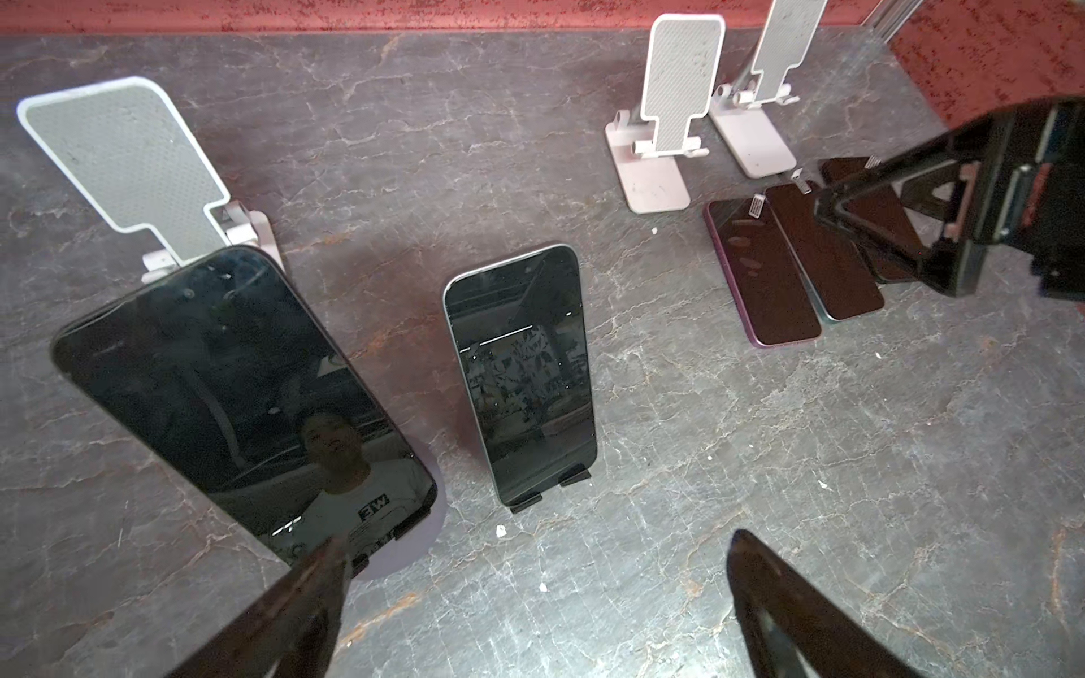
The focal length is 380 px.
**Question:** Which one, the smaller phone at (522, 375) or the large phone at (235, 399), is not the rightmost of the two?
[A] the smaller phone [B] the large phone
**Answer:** B

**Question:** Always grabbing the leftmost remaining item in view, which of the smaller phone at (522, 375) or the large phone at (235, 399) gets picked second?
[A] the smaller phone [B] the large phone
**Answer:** A

